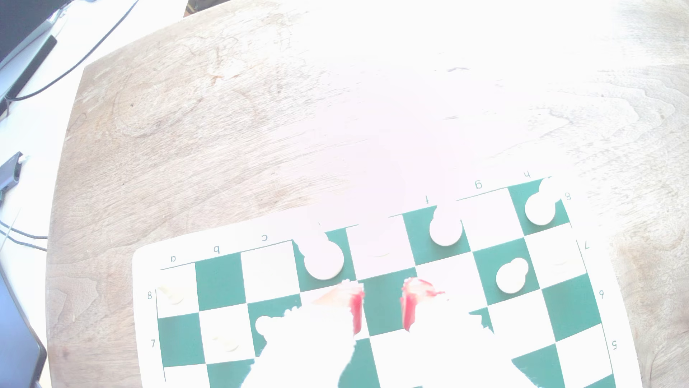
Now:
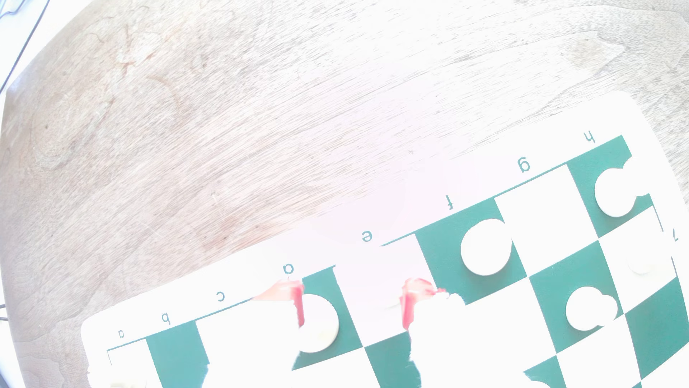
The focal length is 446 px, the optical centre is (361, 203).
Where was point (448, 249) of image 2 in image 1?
[421, 227]
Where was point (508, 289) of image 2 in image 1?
[457, 256]
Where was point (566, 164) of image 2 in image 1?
[507, 188]
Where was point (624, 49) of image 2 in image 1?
[568, 122]
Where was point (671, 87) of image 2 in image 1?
[601, 150]
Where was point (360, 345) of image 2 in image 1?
[355, 278]
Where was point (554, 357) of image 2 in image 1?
[486, 308]
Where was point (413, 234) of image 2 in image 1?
[401, 215]
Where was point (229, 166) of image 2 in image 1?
[287, 158]
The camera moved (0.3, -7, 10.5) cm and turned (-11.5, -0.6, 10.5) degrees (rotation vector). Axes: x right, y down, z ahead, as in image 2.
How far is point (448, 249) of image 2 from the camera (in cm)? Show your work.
Same point in image 1: (421, 227)
Lens distortion: small
Without the rotation = (421, 227) rotated by (11.5, 0.6, -10.5) degrees = (422, 125)
Parallax in y = 125 - 249 = -124 px
Pixels from centre = 125 - 203 = -78 px
Depth = (focal length * move down - pixels from centre * move ahead) / parallax = (446 * (-7) - (-78) * 10.5) / (-124) = (-3122 - (-819)) / (-124) = -2303 / (-124) = 18.6 cm
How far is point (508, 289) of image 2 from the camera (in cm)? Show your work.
Same point in image 1: (457, 256)
Lens distortion: too large to triangulate
Depth ~ 17.7 cm
